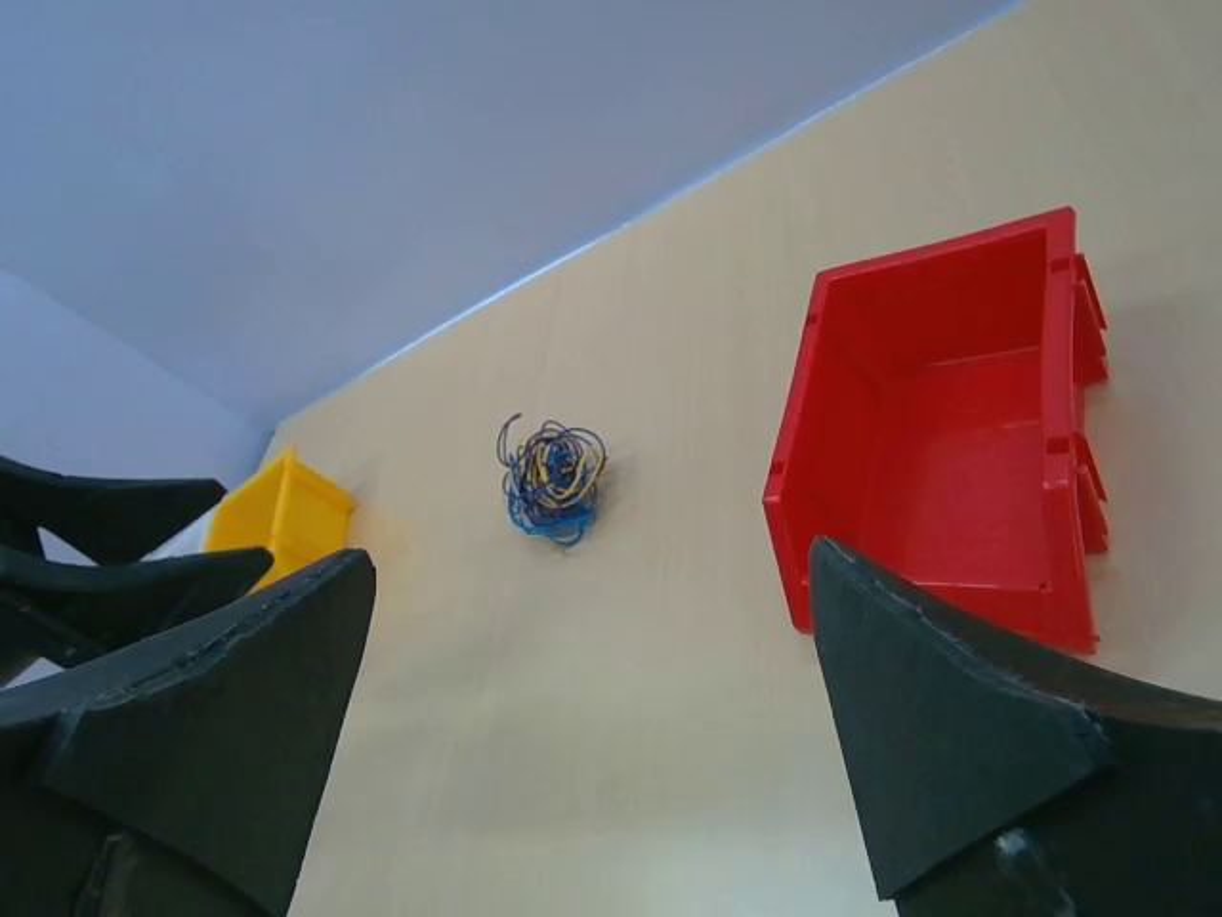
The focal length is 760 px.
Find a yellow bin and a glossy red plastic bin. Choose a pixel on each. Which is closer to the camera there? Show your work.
Yellow bin: pixel (287, 511), depth ~ 64.8 cm
Glossy red plastic bin: pixel (936, 453), depth ~ 37.7 cm
Comparison: 37.7 < 64.8
Closer: glossy red plastic bin
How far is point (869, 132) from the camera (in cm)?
56.5
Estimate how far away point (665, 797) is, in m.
0.370
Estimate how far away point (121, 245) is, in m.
0.780
